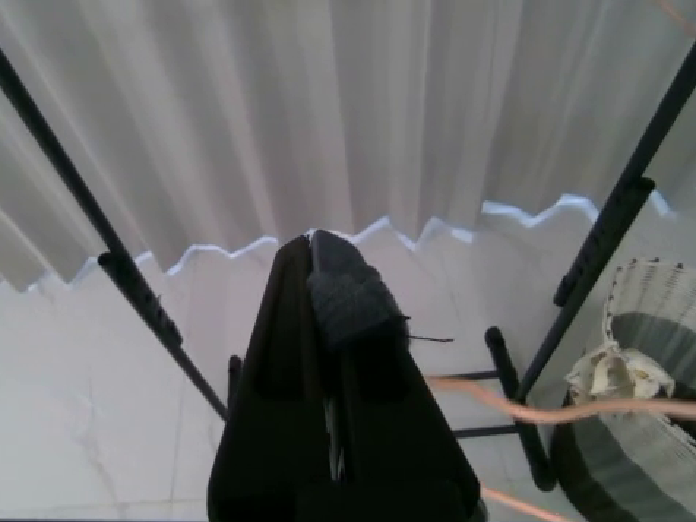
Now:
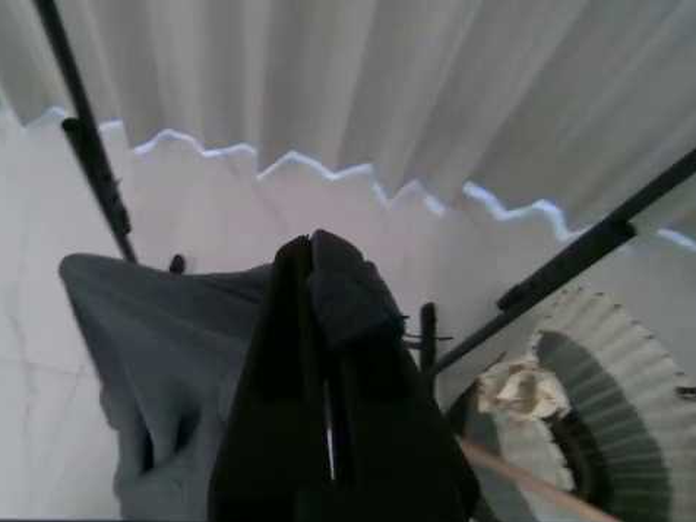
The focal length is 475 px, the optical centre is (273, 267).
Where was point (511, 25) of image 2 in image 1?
[463, 54]
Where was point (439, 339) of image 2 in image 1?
[515, 361]
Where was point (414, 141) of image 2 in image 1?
[417, 181]
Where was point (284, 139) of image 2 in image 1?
[298, 219]
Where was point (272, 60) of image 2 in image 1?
[265, 155]
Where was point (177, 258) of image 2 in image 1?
[233, 358]
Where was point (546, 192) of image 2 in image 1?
[564, 186]
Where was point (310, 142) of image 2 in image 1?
[323, 214]
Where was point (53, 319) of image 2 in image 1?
[133, 453]
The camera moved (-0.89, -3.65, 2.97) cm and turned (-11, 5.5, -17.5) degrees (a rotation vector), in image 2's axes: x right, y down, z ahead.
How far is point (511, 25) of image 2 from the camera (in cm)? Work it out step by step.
Same point in image 1: (463, 54)
Lens distortion: small
Without the rotation = (463, 54) rotated by (11, -5.5, 17.5) degrees = (500, 14)
Shift in x = 500 - 511 = -11 px
Pixels from centre = 500 - 273 = 227 px
Depth = (focal length * move right - pixels from centre * move ahead) / shift = (475 * (-0.89) - 227 * 2.97) / (-11) = (-422.75 - 674.19) / (-11) = -1096.94 / (-11) = 99.7 cm
